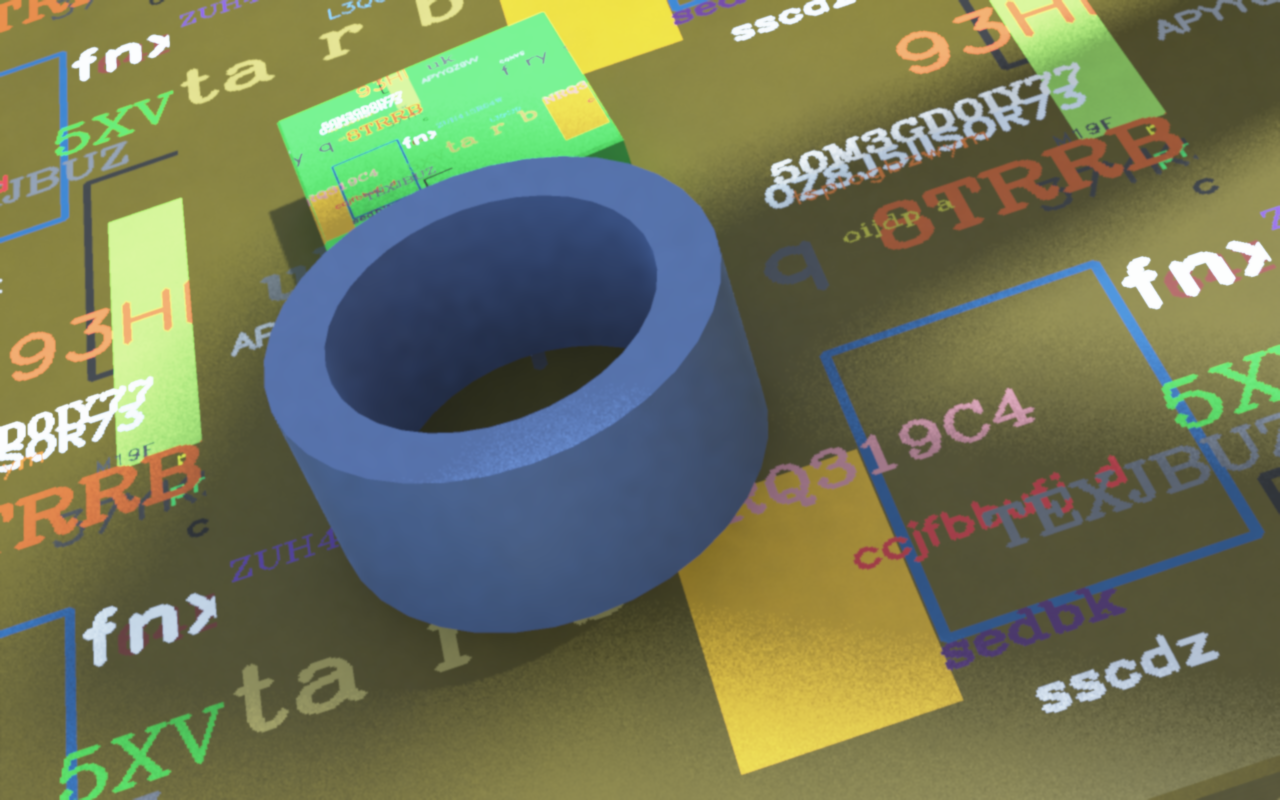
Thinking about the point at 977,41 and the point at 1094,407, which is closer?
the point at 1094,407

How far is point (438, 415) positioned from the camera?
531 mm

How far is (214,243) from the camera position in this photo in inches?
23.89

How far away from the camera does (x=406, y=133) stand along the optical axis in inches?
22.60

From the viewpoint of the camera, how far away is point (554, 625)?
472 millimetres

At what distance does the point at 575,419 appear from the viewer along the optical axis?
446 mm

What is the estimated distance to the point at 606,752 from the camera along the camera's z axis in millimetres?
444

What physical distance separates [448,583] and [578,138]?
0.455 ft

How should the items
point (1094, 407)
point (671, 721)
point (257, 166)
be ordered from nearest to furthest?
point (671, 721) < point (1094, 407) < point (257, 166)

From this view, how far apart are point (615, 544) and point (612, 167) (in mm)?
94

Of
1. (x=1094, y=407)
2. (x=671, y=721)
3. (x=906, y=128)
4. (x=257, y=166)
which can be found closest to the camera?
(x=671, y=721)

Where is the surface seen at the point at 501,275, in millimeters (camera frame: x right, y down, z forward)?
(-33, -30, 521)

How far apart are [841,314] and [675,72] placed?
12.0 centimetres

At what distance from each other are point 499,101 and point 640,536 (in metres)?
0.159

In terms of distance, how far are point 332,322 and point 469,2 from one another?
0.664ft

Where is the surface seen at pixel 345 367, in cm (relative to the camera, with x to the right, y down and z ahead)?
(-6.7, -0.7, 49.5)

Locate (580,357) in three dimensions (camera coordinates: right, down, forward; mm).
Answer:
(-15, -10, 533)

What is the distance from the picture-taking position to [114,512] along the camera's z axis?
536mm

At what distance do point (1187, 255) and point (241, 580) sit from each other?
23.2 centimetres

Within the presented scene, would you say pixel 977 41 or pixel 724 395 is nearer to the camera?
pixel 724 395

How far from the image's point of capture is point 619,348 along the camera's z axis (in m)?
0.532

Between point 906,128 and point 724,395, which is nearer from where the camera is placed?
point 724,395

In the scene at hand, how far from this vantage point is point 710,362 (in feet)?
1.509
